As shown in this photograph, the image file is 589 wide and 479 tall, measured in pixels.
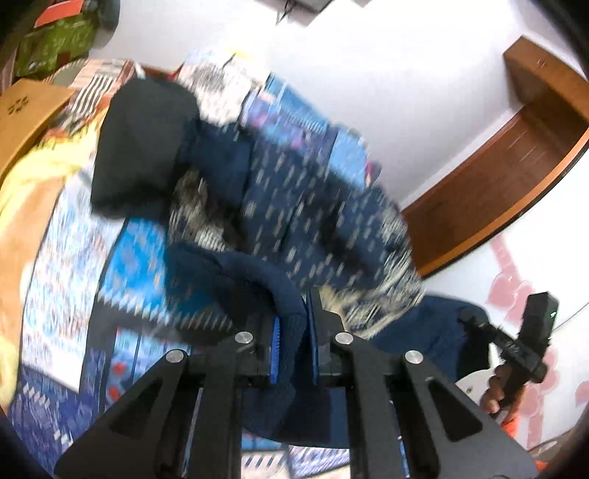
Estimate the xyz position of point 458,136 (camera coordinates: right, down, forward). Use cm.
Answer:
(154.1, -96.0, 156.2)

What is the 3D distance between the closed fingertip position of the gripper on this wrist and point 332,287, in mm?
202

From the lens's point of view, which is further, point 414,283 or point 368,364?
point 414,283

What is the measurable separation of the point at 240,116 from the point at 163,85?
0.641ft

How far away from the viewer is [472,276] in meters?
1.03

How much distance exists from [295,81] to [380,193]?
112.1cm

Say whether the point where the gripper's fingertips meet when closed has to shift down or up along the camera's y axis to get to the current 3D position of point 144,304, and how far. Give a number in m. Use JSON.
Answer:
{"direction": "down", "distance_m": 0.042}

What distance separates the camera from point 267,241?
0.28 metres

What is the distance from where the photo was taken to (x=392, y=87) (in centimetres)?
120.7

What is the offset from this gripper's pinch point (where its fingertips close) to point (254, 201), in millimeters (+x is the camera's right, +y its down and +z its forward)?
(-49, -79, 137)

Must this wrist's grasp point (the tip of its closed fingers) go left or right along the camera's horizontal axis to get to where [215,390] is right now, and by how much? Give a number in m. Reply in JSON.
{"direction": "left", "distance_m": 0.023}

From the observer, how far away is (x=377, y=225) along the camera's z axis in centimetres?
39.3

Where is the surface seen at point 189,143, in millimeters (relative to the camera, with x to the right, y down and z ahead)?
(-131, -117, 240)

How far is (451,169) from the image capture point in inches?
71.69

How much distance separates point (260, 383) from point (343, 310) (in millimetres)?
251

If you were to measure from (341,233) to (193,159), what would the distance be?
21.9 centimetres

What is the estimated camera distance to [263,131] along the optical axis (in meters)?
0.47

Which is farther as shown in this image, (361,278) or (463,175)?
(463,175)

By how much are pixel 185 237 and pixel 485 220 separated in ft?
7.01

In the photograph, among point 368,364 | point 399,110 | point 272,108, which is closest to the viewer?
point 368,364

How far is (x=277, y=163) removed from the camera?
0.31m

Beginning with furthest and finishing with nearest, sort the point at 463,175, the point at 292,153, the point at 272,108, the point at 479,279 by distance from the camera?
the point at 463,175 → the point at 479,279 → the point at 272,108 → the point at 292,153

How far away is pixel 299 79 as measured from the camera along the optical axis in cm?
115.4

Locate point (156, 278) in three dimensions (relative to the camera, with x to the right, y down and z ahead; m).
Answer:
(-0.169, 0.050, 0.235)

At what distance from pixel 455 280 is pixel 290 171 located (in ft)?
4.36

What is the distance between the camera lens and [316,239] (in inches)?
12.83

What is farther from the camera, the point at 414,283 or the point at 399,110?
the point at 399,110
